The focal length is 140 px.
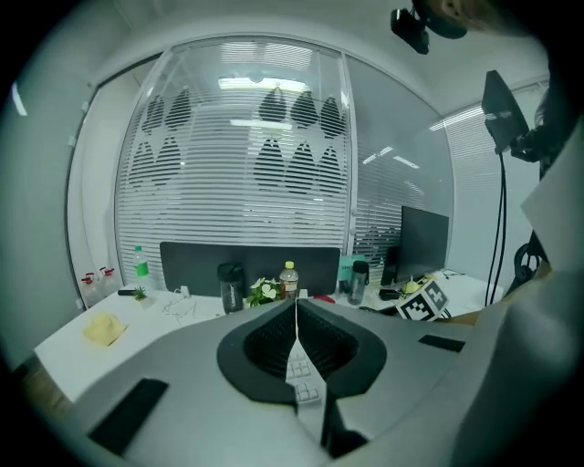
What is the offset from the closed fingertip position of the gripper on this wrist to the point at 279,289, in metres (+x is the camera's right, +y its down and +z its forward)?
(-0.057, 0.158, 0.380)

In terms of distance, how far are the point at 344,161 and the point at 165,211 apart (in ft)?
2.95

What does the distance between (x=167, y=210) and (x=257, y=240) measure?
45.1 centimetres

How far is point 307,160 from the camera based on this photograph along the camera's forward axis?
23.98 inches

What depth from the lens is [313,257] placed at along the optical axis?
0.58m

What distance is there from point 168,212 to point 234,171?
362 mm

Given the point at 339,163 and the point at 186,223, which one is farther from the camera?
the point at 339,163

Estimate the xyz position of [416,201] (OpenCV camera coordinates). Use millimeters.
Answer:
(847, -219, 744)

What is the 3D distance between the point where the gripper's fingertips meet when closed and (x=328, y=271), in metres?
0.53

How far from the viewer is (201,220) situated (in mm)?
536

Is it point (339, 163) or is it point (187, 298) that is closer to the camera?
point (187, 298)

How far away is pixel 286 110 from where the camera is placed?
1.824 feet

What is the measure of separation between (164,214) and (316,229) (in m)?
0.71

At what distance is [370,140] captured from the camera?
625mm

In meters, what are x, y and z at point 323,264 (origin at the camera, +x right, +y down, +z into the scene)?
(0.135, 0.138, 0.591)

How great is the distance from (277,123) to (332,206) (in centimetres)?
48.8

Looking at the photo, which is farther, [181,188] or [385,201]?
[385,201]

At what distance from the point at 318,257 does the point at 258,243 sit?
10.45 inches

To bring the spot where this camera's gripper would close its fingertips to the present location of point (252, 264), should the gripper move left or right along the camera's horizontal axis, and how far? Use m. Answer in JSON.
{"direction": "left", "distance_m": 0.170}

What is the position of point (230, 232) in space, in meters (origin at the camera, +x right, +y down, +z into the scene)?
(-0.270, -0.004, 0.565)

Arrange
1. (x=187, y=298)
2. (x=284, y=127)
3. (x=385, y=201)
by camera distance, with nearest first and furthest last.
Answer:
(x=187, y=298), (x=284, y=127), (x=385, y=201)

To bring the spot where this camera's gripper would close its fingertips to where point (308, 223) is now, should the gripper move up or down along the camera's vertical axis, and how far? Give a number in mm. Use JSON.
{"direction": "up", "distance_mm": 95}

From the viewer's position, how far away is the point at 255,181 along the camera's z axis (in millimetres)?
575

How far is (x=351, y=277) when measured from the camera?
0.57 meters

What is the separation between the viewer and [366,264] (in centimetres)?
54.4

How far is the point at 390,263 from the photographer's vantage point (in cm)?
66.7

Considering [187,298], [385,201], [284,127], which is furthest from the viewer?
[385,201]
